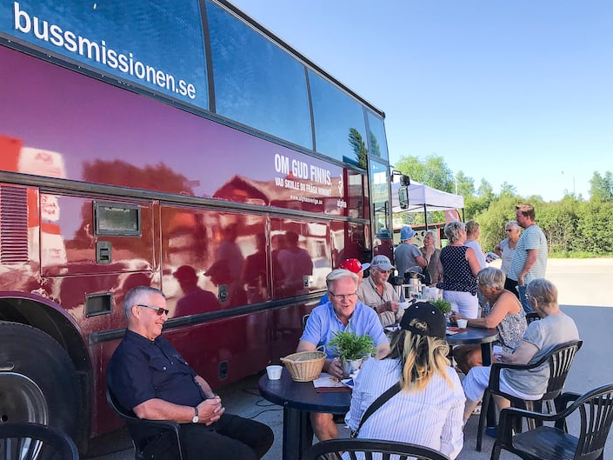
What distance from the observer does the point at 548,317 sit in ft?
11.9

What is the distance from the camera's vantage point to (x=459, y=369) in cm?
496

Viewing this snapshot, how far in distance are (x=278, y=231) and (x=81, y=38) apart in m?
2.63

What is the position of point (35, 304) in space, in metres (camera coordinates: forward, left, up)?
(2.87, 1.56, -0.43)

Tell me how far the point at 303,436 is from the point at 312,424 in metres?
0.19

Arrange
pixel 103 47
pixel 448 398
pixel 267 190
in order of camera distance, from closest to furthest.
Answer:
pixel 448 398, pixel 103 47, pixel 267 190

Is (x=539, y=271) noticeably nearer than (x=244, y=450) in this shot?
No

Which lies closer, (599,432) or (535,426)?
(599,432)

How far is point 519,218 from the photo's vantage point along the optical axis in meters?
6.21

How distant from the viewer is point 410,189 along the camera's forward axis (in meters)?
13.6

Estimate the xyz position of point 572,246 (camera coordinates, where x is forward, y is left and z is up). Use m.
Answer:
(34.91, -18.60, -1.15)

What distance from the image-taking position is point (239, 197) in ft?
15.2

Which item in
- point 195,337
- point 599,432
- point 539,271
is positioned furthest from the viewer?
point 539,271

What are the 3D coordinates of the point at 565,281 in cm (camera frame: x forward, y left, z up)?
(1838, -954, -189)

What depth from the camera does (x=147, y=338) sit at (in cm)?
290

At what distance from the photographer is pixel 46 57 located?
2985mm

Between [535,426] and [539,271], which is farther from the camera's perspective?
[539,271]

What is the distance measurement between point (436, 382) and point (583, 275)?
69.8 ft

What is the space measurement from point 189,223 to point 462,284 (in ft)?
10.6

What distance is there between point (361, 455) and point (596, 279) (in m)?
19.3

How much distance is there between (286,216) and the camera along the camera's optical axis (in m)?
5.40

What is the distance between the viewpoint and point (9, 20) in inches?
110

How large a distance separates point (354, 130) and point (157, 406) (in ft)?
17.9
